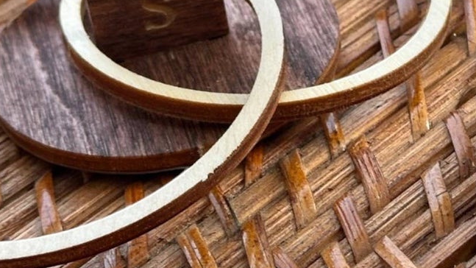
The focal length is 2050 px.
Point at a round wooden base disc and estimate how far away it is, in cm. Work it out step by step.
Location: (122, 127)
Endpoints: (1, 120), (336, 27)
Apparent size = √((336 - 1)² + (120 - 27)²) = 348 px
Actual size ≈ 5.5 cm
Distance from the camera = focal length · actual size / apparent size = 2050 · 5.5 / 348 = 32.4 cm
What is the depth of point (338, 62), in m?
0.339
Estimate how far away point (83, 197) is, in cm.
31.8
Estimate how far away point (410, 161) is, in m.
0.320
